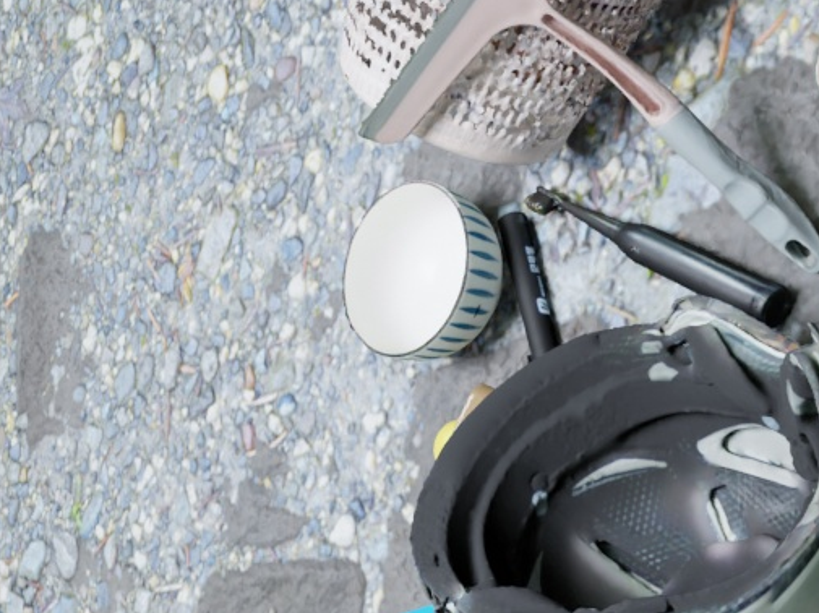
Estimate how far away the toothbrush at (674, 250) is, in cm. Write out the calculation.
Edges: (531, 193), (790, 312)
True size parallel to the image plane ≈ 17.1 cm
Size in the image = √((790 - 531)² + (312 - 193)²) = 285 px
Focal length ≈ 1490 px
Distance from the camera = focal length × true size / size in the image = 1490 × 17.1 / 285 = 89.4 cm
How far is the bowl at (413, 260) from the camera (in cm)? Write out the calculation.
Edges: (423, 181), (423, 358)
True size parallel to the image plane ≈ 11.7 cm
Size in the image = 358 - 181 = 177 px
Distance from the camera = focal length × true size / size in the image = 1490 × 11.7 / 177 = 98.5 cm
